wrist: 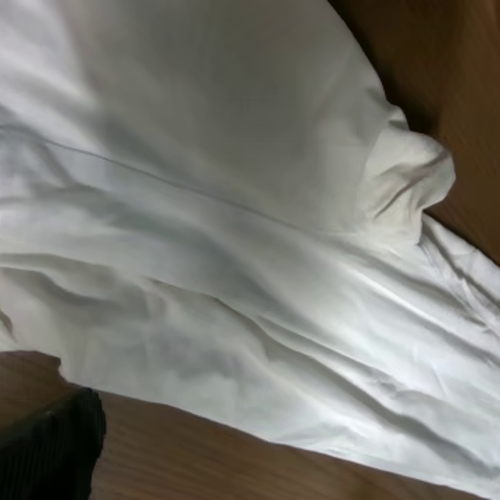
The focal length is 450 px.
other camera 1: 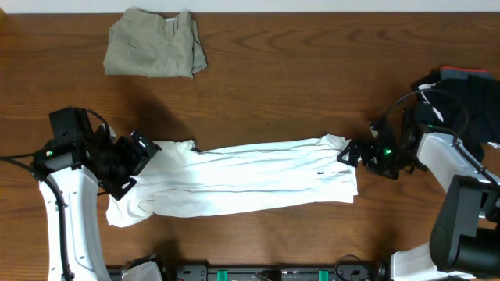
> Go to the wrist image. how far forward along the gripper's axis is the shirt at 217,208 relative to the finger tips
13.3 cm.
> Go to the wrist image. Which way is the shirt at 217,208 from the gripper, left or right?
Left.
